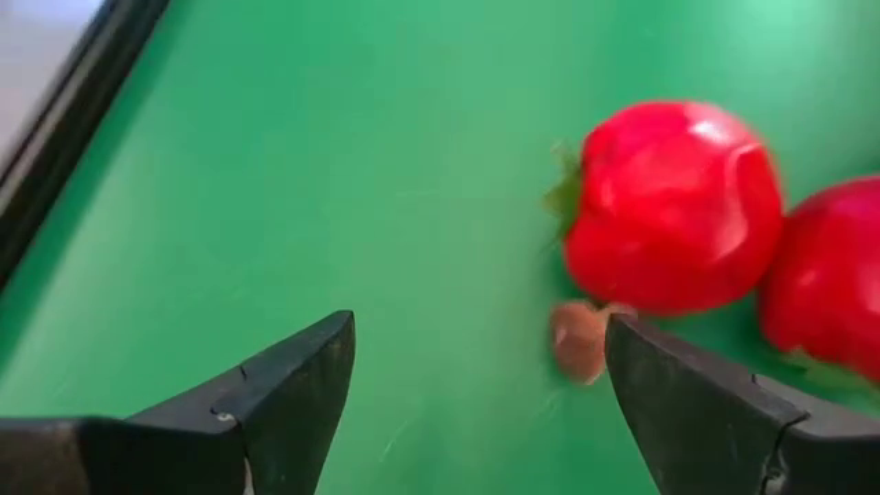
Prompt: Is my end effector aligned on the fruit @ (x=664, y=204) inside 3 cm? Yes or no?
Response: No.

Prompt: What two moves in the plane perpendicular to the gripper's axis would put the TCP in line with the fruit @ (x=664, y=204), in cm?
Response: right: 5.0, up: 2.6

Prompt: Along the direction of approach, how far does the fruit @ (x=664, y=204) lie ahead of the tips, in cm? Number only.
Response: 2.2

